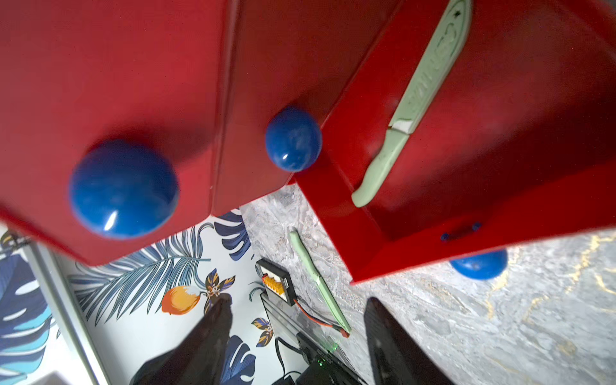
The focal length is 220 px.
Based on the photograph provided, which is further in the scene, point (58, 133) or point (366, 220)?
point (366, 220)

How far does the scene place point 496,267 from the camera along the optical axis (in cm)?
12.1

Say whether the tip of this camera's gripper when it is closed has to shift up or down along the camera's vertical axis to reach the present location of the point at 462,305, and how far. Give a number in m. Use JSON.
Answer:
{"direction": "down", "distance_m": 0.043}

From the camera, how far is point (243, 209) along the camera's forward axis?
573mm

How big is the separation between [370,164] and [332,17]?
0.482 feet

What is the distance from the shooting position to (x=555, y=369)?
14.8cm

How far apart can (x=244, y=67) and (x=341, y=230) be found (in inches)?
6.56

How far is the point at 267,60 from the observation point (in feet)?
0.254

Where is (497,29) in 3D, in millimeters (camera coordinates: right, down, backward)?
(109, -81, -117)

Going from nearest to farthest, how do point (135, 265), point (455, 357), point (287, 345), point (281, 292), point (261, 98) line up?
point (261, 98) → point (455, 357) → point (281, 292) → point (135, 265) → point (287, 345)

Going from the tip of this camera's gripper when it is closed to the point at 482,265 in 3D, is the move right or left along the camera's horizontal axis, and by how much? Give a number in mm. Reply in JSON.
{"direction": "right", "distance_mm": 104}

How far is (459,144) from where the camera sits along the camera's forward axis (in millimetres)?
150

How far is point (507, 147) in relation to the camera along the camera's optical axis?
13.2 centimetres

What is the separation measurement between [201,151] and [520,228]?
0.147 meters

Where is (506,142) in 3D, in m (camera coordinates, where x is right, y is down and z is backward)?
(0.128, -0.026, -0.132)

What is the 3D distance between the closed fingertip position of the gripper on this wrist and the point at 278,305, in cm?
53.6

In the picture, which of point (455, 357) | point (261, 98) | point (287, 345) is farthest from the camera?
point (287, 345)

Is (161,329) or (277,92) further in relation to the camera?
(161,329)

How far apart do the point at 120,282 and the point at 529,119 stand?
697 millimetres

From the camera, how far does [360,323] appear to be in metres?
0.309

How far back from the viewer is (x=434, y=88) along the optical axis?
14.9cm

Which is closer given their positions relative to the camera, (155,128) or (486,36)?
(155,128)

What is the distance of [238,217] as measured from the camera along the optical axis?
65.1cm

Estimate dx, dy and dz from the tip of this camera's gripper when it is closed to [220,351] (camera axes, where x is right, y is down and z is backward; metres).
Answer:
(-0.027, 0.002, 0.021)

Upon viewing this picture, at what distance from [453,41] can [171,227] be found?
0.211m

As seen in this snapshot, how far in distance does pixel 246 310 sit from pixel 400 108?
0.666 metres

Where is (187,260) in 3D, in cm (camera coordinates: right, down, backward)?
(-29.4, 17.8, -57.2)
